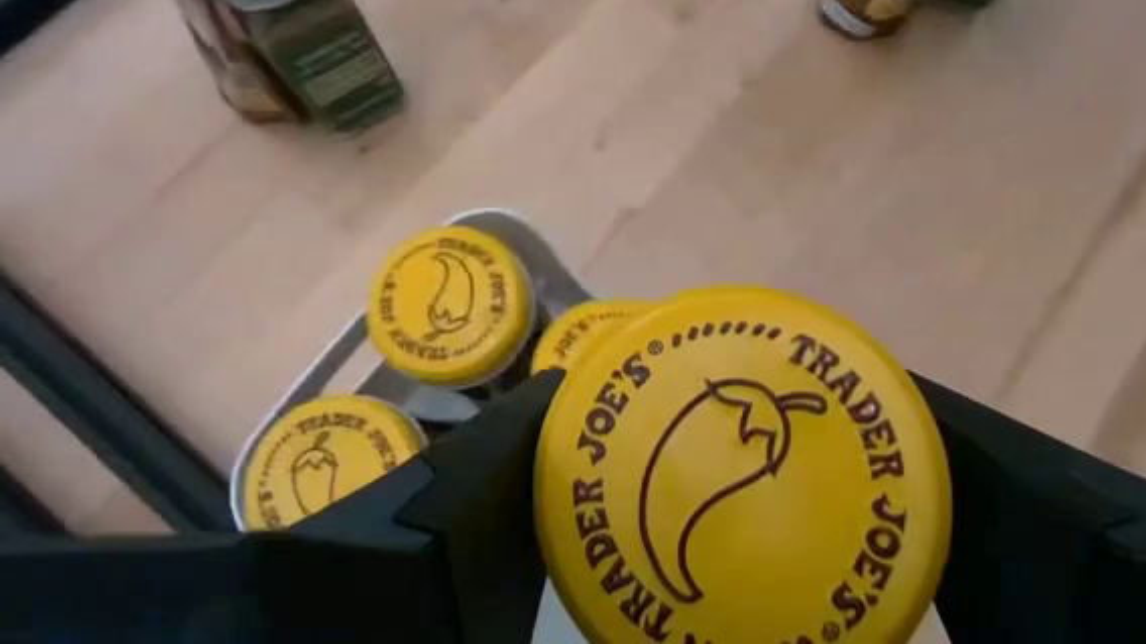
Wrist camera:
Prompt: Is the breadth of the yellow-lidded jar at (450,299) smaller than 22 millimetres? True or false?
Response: false

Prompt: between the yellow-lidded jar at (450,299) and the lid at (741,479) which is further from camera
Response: Of the two, the yellow-lidded jar at (450,299) and the lid at (741,479), the farther is the yellow-lidded jar.

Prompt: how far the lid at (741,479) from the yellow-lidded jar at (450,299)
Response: The 3D distance between the lid at (741,479) and the yellow-lidded jar at (450,299) comes to 13.6 centimetres.

